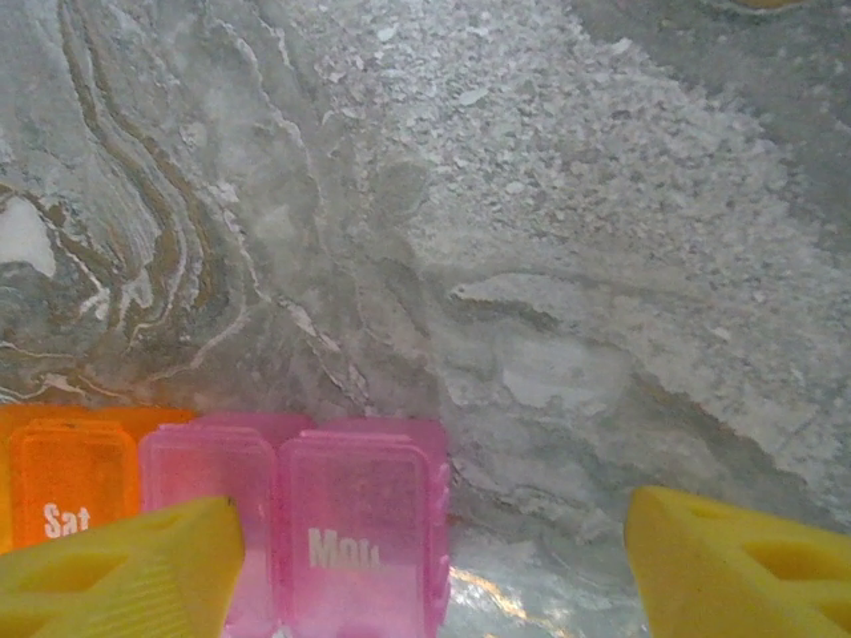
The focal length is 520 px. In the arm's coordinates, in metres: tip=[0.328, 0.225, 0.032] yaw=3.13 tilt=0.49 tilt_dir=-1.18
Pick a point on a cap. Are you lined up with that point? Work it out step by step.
Cap: at (353, 550)
Going straight down, the gripper lands at: (433, 516)
Error right in the image ≈ -0.013 m
Error up in the image ≈ -0.005 m
Image right, in the arm's axes = (cos(yaw), sin(yaw)) = (cos(3.13), sin(3.13)) = (-1.000, 0.012)
Image up, in the arm's axes = (-sin(yaw), cos(yaw)) = (-0.012, -1.000)
Move = error right * image right + error up * image up = -0.013 * (-1.000, 0.012) + (-0.005) * (-0.012, -1.000) = (0.013, 0.005) m
New position = tip + move = (0.328, 0.225) + (0.013, 0.005) = (0.341, 0.230) m
Length of the move = sqrt(0.013^2 + 0.005^2) = 0.014 m
Lined up (within 0.02 m)? 0.014 < 0.02, so yes
